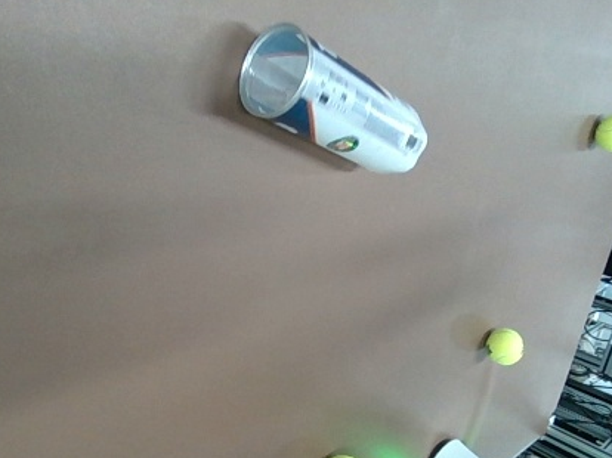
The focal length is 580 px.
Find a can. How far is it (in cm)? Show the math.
Position in the image: (294, 84)
Endpoints: (309, 139), (357, 70)
Span in pixels = sqrt((357 - 309)^2 + (139 - 70)^2) = 84 px
True span ≈ 7.1 cm
Distance from the camera = focal length * true span / span in pixels = 580 * 7.1 / 84 = 49.0 cm
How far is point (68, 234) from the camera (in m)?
0.43
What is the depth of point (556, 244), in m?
1.17
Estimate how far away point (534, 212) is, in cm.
102.7
